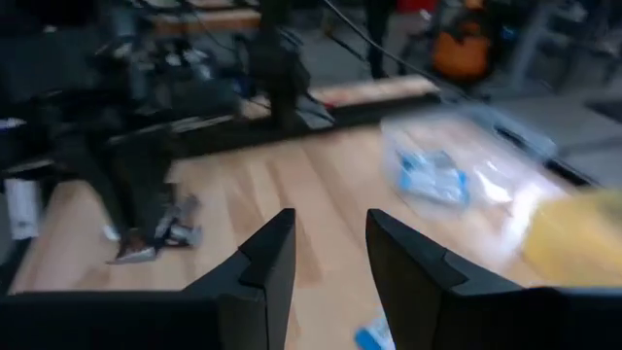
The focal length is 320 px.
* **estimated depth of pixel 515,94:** 2.64 m.
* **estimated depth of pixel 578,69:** 2.63 m.
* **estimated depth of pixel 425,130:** 0.58 m.
